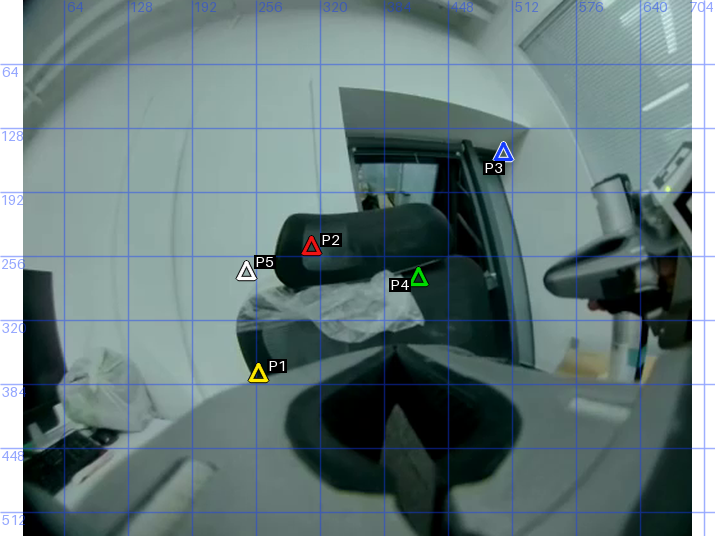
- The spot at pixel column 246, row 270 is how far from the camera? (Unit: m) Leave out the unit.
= 0.550
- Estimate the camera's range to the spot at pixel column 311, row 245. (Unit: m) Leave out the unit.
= 0.395
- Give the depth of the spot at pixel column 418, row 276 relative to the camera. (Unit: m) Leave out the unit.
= 0.442
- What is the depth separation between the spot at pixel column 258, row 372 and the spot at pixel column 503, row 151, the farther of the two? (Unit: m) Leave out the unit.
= 0.770
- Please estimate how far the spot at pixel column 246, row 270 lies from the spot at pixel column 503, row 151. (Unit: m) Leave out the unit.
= 1.809
